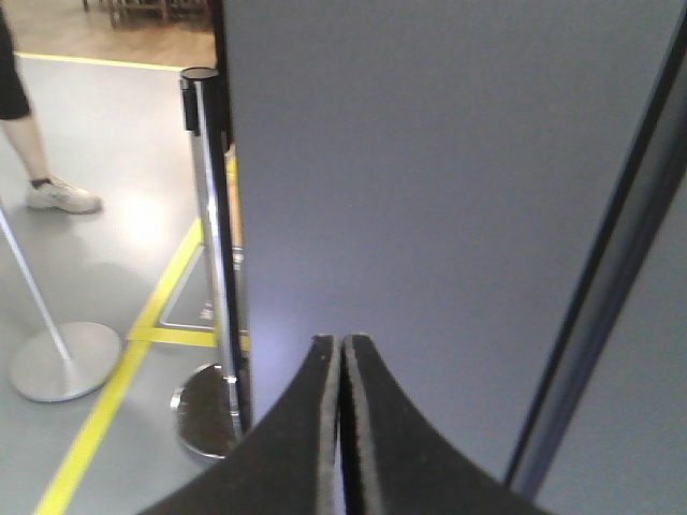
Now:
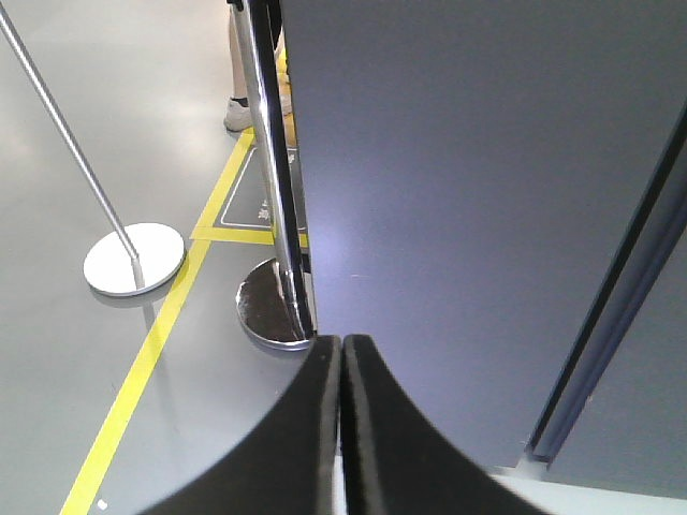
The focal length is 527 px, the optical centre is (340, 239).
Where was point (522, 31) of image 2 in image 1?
[446, 192]
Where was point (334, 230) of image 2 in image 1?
[277, 352]
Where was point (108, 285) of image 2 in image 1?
[35, 389]
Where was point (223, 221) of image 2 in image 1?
[164, 321]
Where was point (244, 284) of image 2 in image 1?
[181, 390]
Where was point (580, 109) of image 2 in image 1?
[499, 256]
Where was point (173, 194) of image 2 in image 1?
[113, 291]
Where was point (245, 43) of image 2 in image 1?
[200, 163]
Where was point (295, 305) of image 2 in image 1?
[235, 414]
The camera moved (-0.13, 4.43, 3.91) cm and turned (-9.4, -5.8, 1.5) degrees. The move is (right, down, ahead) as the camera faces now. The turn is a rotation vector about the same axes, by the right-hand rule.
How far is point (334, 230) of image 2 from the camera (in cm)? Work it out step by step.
Same point in image 1: (277, 352)
Lens distortion: small
Without the rotation = (277, 352) rotated by (9.4, 5.8, -1.5) degrees = (333, 264)
Disparity in y = 264 - 230 = 34 px
Pixels from centre = 264 - 239 = 25 px
Depth = (focal length * move down - pixels from centre * move ahead) / disparity = (527 * 4.43 - 25 * 3.91) / 34 = (2334.61 - 97.75) / 34 = 2236.86 / 34 = 65.8 cm
